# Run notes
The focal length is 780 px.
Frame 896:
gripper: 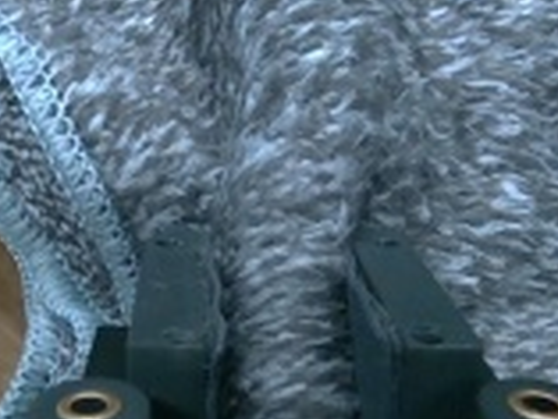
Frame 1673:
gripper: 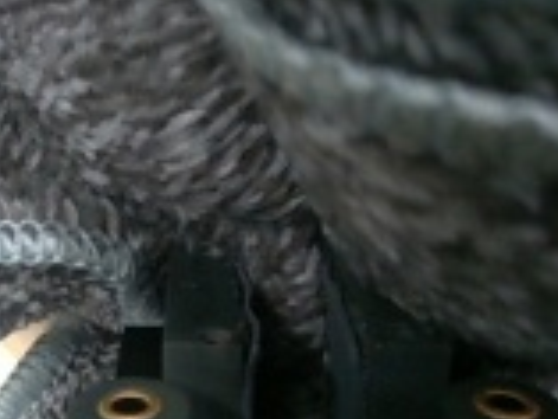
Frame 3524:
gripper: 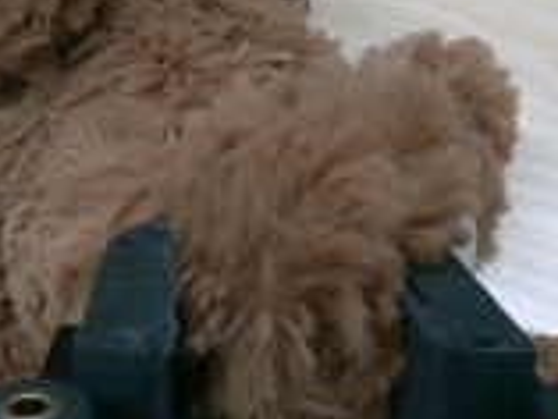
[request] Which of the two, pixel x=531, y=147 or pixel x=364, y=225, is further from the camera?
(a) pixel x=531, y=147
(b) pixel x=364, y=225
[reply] (a) pixel x=531, y=147
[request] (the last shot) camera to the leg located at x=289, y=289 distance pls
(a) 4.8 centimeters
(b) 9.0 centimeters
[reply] (b) 9.0 centimeters
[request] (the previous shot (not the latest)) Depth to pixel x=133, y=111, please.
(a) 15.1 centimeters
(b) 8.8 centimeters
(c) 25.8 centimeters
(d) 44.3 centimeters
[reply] (b) 8.8 centimeters
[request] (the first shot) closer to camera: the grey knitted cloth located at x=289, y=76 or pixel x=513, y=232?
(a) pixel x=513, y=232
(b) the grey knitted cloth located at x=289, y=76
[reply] (b) the grey knitted cloth located at x=289, y=76
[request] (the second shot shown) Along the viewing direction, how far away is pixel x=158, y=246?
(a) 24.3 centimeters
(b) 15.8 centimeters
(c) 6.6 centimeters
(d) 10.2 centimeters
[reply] (d) 10.2 centimeters
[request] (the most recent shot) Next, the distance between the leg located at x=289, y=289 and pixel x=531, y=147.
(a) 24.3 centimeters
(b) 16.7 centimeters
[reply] (a) 24.3 centimeters
